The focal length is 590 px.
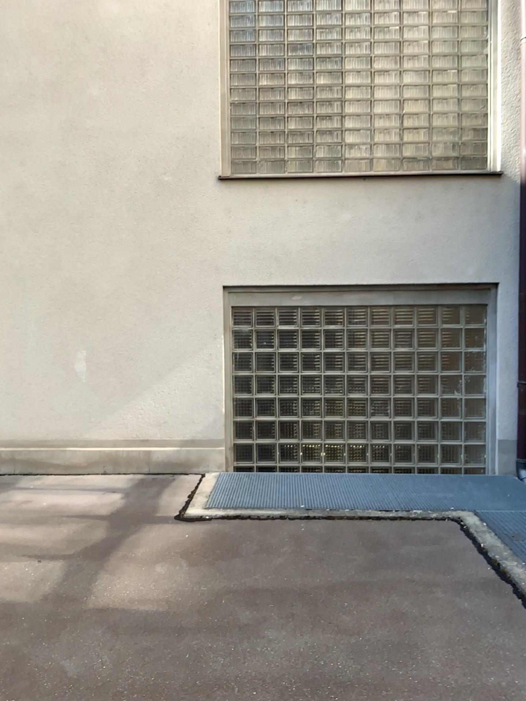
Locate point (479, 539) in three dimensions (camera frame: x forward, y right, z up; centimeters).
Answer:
(362, 133, -118)

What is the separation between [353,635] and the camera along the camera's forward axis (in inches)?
101

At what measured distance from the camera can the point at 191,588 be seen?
9.98ft

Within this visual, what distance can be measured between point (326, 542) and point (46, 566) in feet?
5.40

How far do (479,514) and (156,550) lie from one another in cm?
220

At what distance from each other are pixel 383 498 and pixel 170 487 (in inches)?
67.3

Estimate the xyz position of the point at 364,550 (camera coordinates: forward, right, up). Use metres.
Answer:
(3.51, 0.60, -1.21)

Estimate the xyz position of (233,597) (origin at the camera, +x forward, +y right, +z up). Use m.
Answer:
(2.94, -0.16, -1.24)

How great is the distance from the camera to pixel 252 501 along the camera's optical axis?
445 centimetres

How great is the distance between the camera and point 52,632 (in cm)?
263

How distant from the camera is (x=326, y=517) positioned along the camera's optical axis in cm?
411

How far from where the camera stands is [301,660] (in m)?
2.39

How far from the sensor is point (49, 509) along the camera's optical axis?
14.0 ft

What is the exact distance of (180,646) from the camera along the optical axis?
2514mm

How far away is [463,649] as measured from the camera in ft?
8.04
